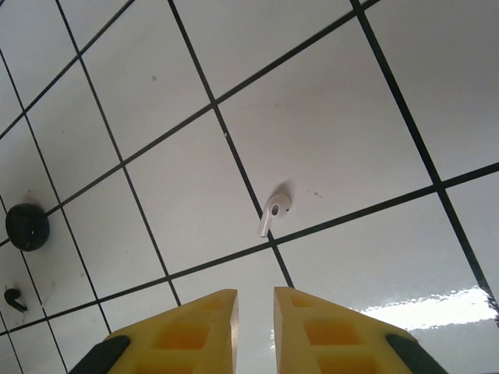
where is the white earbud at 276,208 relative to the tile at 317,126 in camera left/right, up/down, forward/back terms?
left 0.022 m, down 0.048 m, forward 0.015 m

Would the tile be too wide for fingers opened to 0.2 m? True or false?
false

